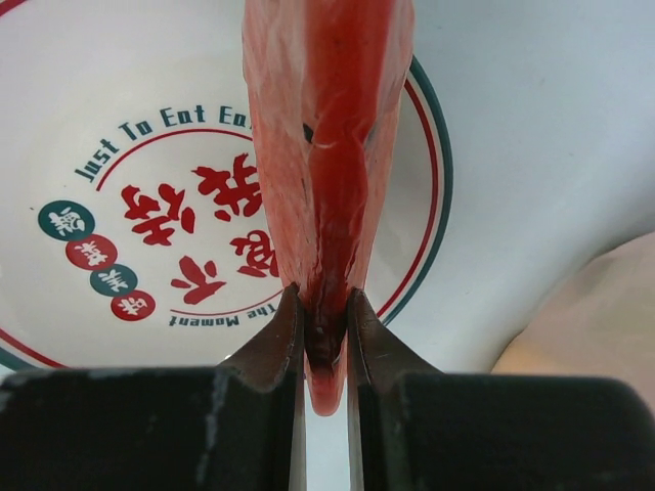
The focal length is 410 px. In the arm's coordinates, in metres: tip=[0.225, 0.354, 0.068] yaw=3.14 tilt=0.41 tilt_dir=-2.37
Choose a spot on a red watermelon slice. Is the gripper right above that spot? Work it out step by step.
Red watermelon slice: pixel (328, 134)
Where the gripper would land: (322, 287)
Gap right in the image ≈ -0.005 m
Gap up in the image ≈ 0.067 m
Image right, in the arm's axes = (cos(yaw), sin(yaw)) = (cos(3.14), sin(3.14)) = (-1.000, 0.002)
Image up, in the arm's axes = (-sin(yaw), cos(yaw)) = (-0.002, -1.000)
Move = gap right * image right + gap up * image up = -0.005 * (-1.000, 0.002) + 0.067 * (-0.002, -1.000) = (0.005, -0.067) m
New position = tip + move = (0.225, 0.354) + (0.005, -0.067) = (0.230, 0.287) m
Distance to move = sqrt(0.005^2 + (-0.067)^2) = 0.067 m
Lined up (within 0.02 m)? 0.067 >= 0.02, so no
